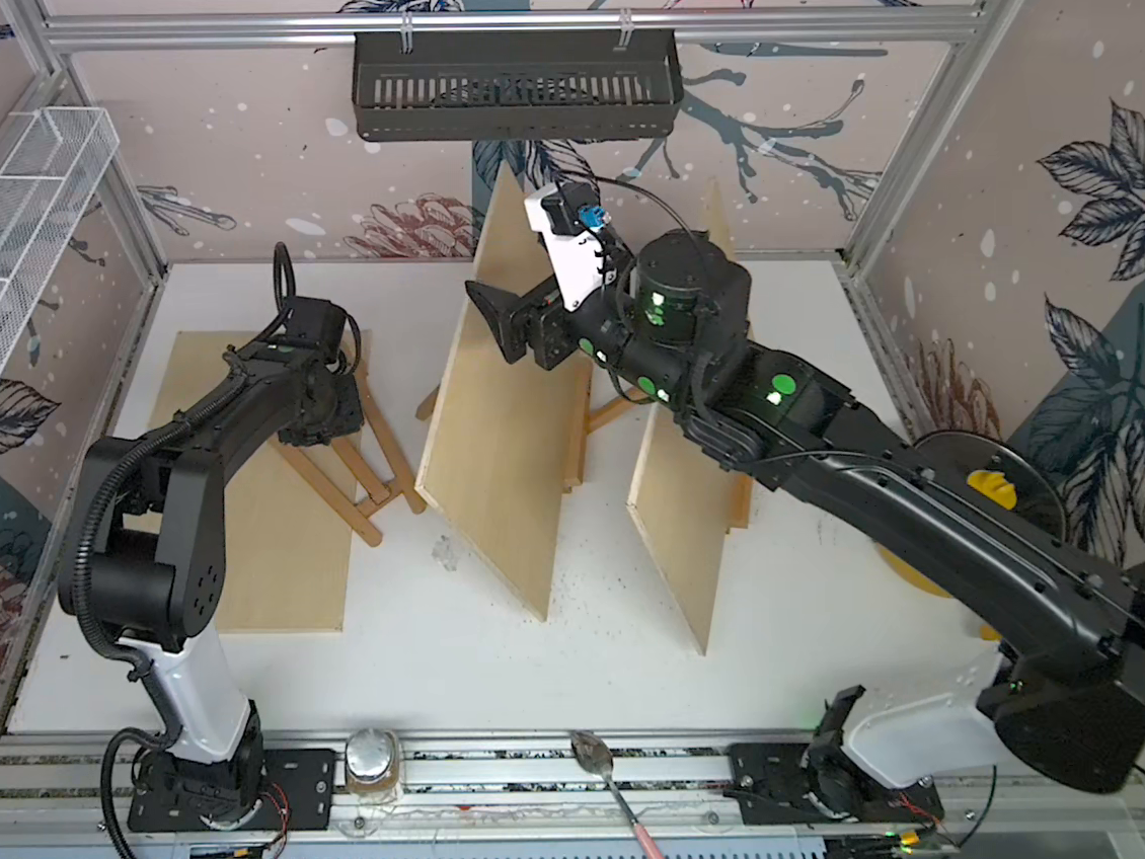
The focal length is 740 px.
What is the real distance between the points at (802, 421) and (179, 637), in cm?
43.5
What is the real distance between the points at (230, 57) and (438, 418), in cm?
63.3
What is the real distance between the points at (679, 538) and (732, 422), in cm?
25.2
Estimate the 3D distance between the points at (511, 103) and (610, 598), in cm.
67.8
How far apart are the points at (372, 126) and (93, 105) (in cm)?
42.3
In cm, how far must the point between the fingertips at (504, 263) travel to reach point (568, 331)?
10.8
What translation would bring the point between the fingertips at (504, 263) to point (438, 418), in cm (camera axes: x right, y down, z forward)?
-5.9, 13.9, 1.2
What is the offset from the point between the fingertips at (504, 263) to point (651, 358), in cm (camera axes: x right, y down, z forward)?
9.9, 7.8, -12.6
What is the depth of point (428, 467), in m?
0.633
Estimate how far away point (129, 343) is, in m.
1.191
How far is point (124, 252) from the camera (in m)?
1.203
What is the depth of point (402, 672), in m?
0.829
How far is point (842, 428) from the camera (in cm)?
47.7
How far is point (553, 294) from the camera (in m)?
0.563
